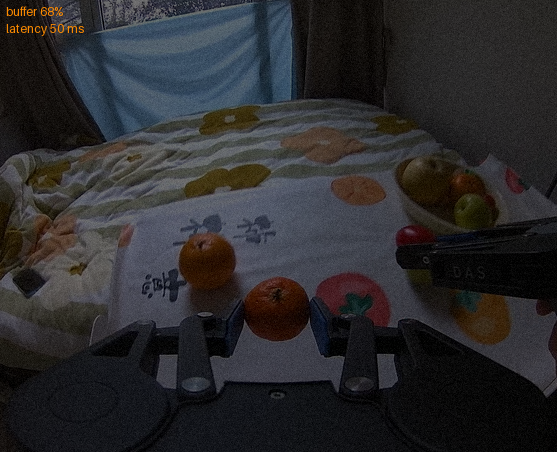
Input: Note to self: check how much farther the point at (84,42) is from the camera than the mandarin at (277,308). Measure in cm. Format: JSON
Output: {"estimate_cm": 87.8}
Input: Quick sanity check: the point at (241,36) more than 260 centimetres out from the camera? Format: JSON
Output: {"estimate": false}
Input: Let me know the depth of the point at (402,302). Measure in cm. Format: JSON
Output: {"estimate_cm": 26.3}
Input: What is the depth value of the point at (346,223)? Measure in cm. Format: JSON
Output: {"estimate_cm": 35.8}
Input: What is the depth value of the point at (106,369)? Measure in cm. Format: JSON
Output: {"estimate_cm": 5.8}
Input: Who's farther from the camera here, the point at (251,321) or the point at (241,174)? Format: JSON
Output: {"estimate": "point at (241,174)"}
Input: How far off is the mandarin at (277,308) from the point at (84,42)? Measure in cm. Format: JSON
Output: {"estimate_cm": 178.8}
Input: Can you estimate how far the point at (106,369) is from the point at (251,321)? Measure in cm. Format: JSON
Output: {"estimate_cm": 9.2}
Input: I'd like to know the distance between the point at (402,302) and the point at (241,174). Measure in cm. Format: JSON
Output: {"estimate_cm": 64.6}
